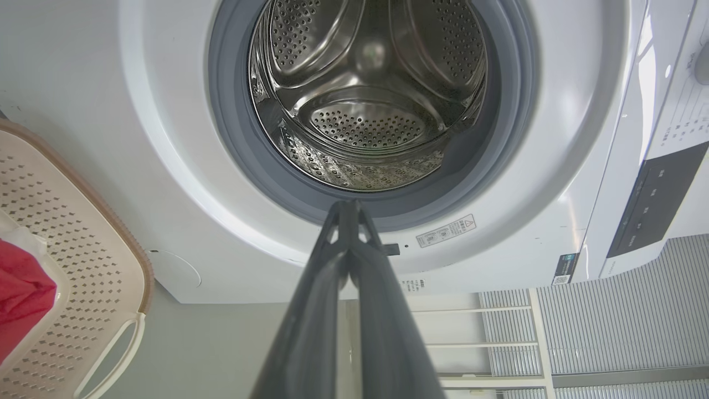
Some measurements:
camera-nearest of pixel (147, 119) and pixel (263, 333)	pixel (147, 119)
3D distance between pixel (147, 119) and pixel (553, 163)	0.467 m
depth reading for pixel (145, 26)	0.266 m
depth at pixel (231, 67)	0.287 m
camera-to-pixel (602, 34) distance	0.224 m
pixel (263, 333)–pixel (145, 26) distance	0.832 m
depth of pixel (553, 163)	0.299 m
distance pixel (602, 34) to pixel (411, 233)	0.289 m
